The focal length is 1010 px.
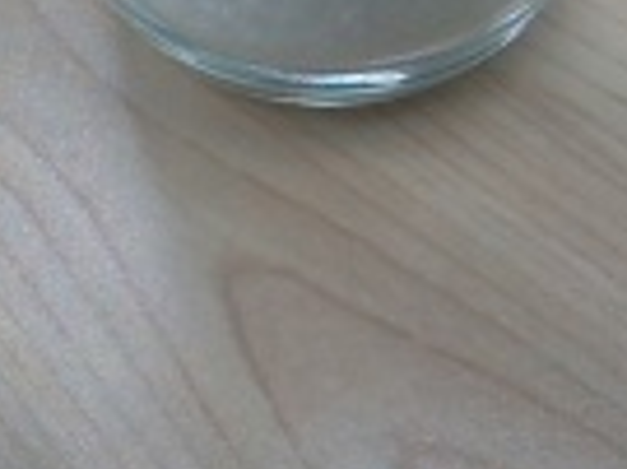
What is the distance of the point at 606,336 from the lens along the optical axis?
0.325 feet

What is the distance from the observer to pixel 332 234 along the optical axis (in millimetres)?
105

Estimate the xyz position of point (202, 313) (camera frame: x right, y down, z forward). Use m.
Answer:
(-0.011, 0.008, 0.100)

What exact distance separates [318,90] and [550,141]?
0.027 metres

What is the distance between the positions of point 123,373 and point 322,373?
0.019 m

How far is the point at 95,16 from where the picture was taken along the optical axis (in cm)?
12.2

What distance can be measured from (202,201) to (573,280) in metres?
0.039

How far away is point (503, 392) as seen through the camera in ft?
0.313

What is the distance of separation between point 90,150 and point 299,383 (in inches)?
1.41

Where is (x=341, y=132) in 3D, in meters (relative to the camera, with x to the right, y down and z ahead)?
(0.003, -0.011, 0.113)

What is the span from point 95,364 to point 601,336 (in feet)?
0.162

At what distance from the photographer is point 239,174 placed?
0.109m

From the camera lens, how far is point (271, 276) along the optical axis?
0.336 feet

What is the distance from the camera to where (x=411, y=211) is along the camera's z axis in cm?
10.7

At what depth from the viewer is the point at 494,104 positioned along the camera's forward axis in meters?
0.115

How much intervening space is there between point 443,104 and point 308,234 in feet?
0.075

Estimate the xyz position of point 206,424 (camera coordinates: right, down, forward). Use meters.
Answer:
(-0.010, 0.018, 0.093)

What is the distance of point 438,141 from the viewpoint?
0.367 feet
